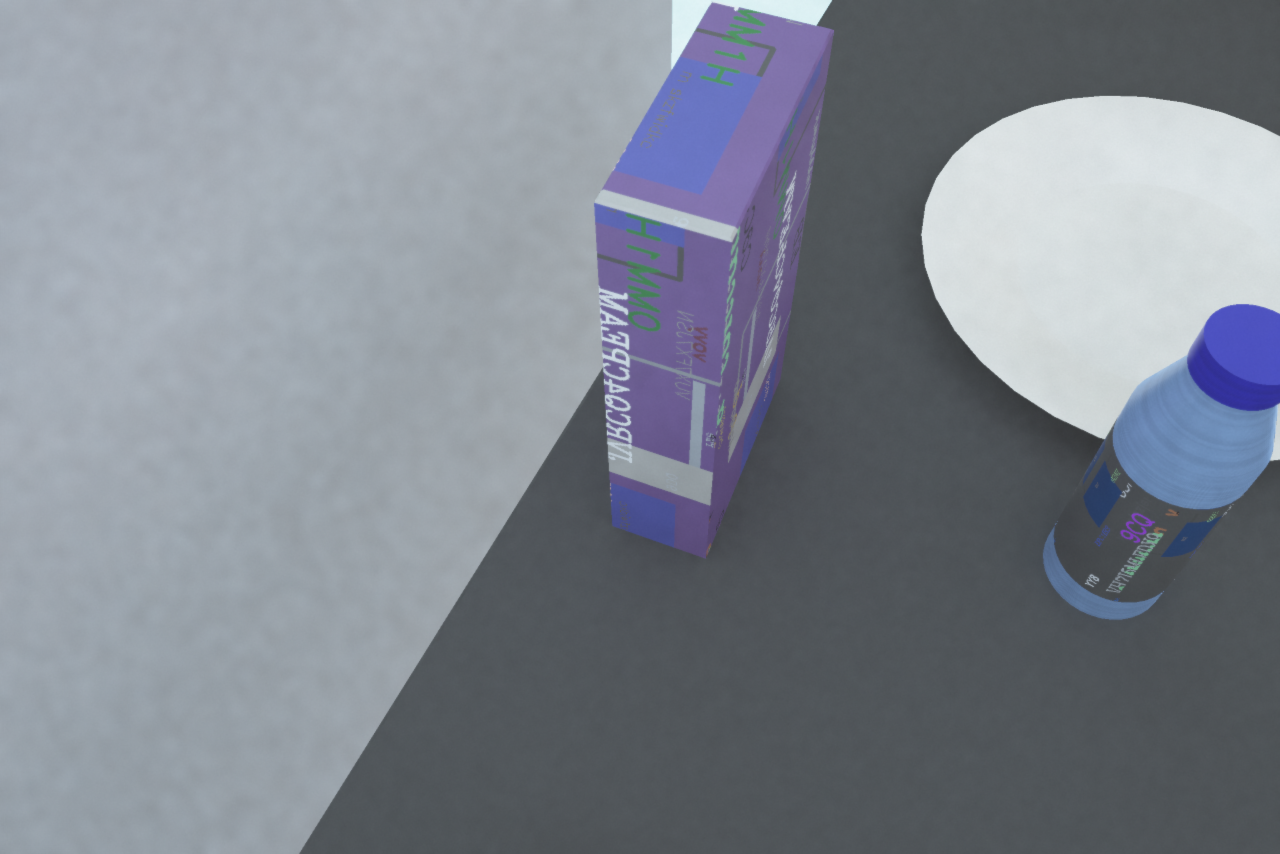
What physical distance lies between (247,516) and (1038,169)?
0.500m

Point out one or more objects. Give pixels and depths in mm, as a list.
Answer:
- bottle (1170, 467): 366 mm
- box (705, 267): 323 mm

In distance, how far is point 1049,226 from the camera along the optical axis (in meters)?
0.554

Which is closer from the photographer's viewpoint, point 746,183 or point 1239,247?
point 746,183

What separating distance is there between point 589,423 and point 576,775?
15.0cm

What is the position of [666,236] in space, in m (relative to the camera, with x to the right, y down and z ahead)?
(0.007, -0.052, 0.319)

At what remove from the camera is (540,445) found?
1193 mm

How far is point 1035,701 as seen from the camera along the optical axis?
428 millimetres

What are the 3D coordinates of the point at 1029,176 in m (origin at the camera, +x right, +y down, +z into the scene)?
(0.188, -0.121, 0.565)

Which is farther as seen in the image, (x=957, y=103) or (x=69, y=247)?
(x=957, y=103)

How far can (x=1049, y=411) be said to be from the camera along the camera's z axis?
47.8 cm

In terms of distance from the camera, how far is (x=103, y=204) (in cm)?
52.3

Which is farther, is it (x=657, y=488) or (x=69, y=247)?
(x=69, y=247)

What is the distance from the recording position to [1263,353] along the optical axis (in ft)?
1.114

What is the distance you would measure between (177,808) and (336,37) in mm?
509

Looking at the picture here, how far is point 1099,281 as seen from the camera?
53.5cm

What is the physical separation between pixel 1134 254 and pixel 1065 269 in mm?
35

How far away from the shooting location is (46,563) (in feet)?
1.888
